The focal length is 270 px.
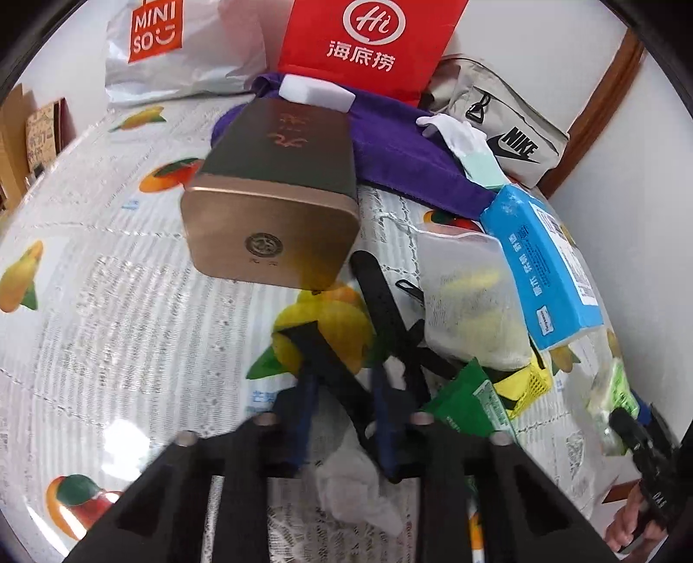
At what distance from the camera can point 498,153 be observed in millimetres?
369

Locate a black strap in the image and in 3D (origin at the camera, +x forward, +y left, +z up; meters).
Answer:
[377,295], at (0.164, -0.021, 0.004)

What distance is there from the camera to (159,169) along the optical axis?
0.165m

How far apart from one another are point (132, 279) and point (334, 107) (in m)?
0.282

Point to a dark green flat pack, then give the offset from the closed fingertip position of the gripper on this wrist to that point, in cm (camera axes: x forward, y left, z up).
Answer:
[468, 407], offset (-0.8, -6.7, -2.2)

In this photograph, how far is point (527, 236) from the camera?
19.3 centimetres

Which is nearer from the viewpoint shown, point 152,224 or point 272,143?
point 272,143

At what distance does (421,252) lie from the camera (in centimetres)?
17.4

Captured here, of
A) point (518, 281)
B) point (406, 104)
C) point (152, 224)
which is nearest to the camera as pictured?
point (152, 224)

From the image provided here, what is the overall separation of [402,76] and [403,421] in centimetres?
43.2

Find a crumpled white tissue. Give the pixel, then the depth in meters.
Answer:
(355, 484), 0.105 meters

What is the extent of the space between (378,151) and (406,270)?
104 mm

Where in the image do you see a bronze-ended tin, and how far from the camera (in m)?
[277,195], 0.098 m

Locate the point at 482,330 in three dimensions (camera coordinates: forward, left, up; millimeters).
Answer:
(142, -83, -17)

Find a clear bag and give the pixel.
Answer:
(468, 303)

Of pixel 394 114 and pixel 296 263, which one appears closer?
pixel 296 263

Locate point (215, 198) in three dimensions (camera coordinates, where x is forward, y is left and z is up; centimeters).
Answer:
(9.3, 5.2, 4.2)

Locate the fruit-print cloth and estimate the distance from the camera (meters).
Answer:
(129,303), 0.113 meters

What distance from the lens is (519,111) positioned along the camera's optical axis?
0.306 m

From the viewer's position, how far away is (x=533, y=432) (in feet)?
0.479

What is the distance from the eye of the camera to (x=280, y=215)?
4.12 inches

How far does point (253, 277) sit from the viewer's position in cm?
13.9

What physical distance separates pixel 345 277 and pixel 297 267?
40 mm
